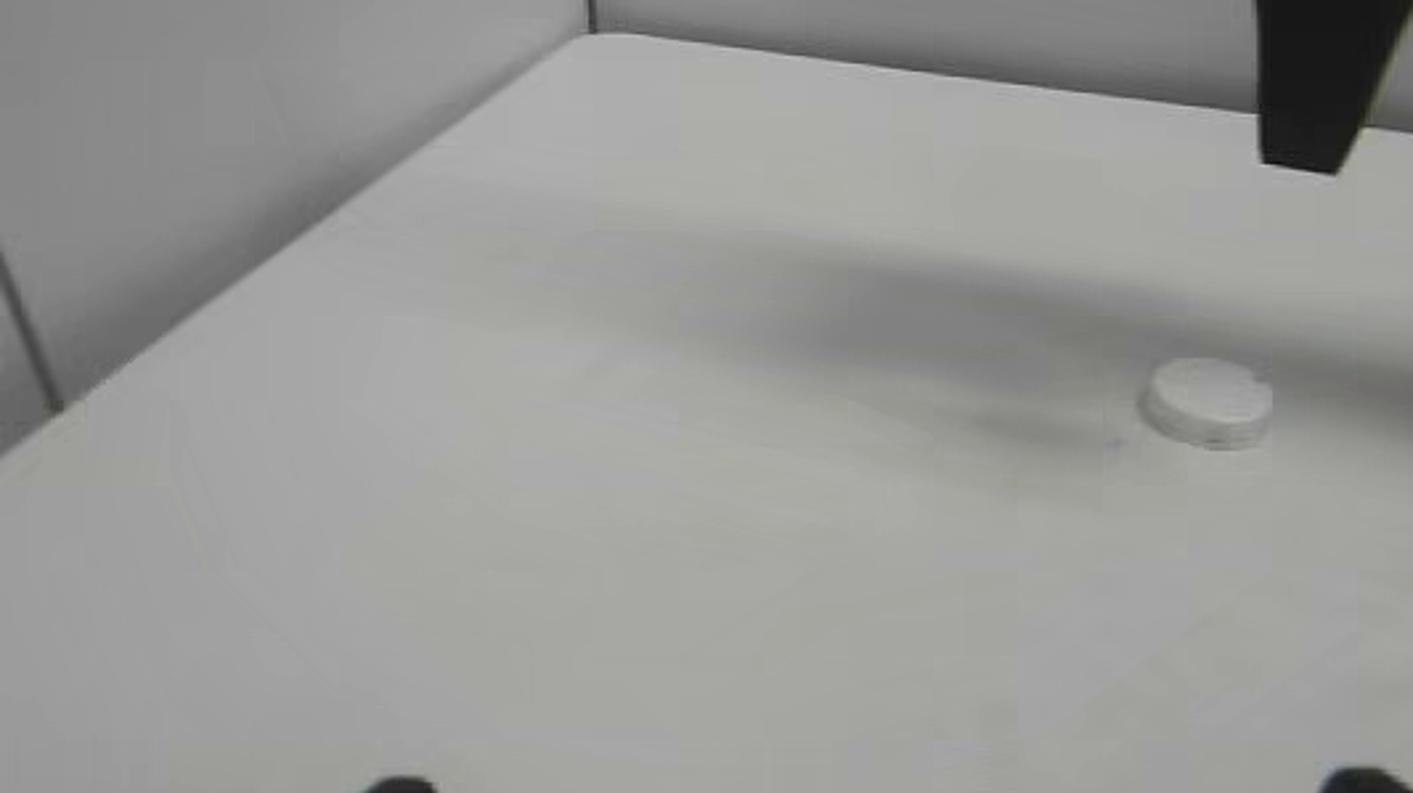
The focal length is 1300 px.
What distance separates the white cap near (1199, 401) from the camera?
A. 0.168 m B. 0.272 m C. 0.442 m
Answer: C
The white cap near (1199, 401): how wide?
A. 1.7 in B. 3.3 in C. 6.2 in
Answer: A
